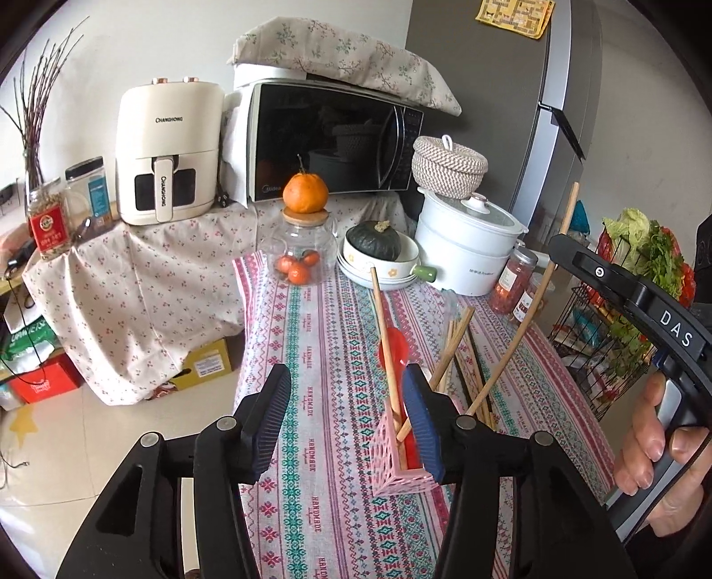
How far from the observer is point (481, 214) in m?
0.494

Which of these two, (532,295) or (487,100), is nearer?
(532,295)

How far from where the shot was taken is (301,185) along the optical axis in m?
0.425

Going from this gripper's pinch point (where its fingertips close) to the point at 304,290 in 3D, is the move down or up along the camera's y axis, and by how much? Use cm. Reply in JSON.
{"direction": "up", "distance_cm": 5.3}

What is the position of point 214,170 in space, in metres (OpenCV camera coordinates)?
(-0.286, -0.280, 0.489)

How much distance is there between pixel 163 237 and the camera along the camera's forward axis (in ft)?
1.472

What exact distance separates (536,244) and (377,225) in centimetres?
73.1

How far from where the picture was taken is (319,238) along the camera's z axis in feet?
1.633

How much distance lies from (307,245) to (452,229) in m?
0.276

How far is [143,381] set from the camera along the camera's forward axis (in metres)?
0.455

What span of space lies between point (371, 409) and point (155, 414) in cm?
57.5

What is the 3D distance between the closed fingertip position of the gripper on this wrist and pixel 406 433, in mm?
113

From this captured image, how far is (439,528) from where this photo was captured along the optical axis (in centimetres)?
20.7

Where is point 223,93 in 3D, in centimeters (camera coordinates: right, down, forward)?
(-26.6, -44.1, 41.1)

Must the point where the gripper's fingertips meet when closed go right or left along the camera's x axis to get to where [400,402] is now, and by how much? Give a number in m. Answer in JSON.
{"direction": "right", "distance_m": 0.046}

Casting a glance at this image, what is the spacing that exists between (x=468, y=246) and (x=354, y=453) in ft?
1.342

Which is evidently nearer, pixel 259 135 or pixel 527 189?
pixel 259 135

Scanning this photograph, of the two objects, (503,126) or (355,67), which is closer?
(355,67)

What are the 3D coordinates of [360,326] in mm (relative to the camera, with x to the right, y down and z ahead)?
(20, 42, 441)

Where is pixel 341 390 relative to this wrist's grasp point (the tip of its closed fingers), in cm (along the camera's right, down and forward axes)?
(-0.9, 8.3, 21.5)

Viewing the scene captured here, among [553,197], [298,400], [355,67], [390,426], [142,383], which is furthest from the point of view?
[553,197]

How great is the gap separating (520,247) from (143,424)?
3.185 feet

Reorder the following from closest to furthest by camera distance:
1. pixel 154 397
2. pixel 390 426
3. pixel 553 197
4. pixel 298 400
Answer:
pixel 390 426 → pixel 298 400 → pixel 154 397 → pixel 553 197

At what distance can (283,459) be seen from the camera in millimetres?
258

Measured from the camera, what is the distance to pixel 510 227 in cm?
45.8

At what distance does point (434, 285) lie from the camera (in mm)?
575

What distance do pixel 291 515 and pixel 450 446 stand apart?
23.9 centimetres
